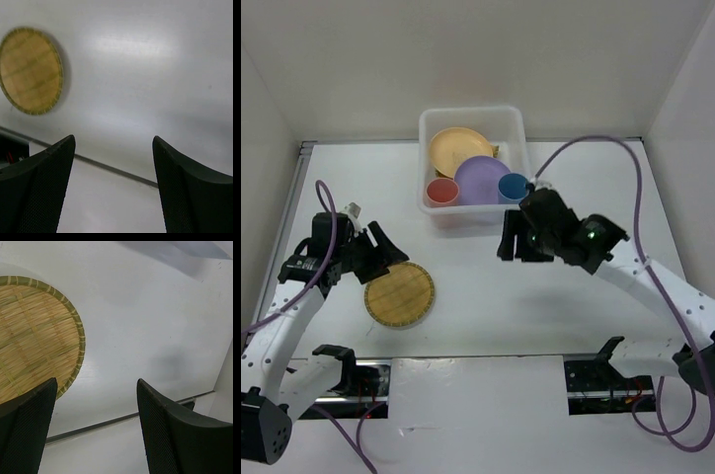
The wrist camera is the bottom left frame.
What left-right shift would put the TCP in line with the bin located at (210, 253)?
A. 0.195 metres to the right B. 0.195 metres to the left
A
I need to line up with the metal strip located at (117, 421). How far sideways?
A. 0.039 metres to the right B. 0.039 metres to the left
A
What's the approach distance from the fingertips to the metal strip located at (117, 421)?
A. 0.054 metres B. 0.021 metres C. 0.033 metres D. 0.086 metres
D
What depth does the camera see the bin located at (210, 253) at?
A. 0.336 metres B. 0.523 metres
A
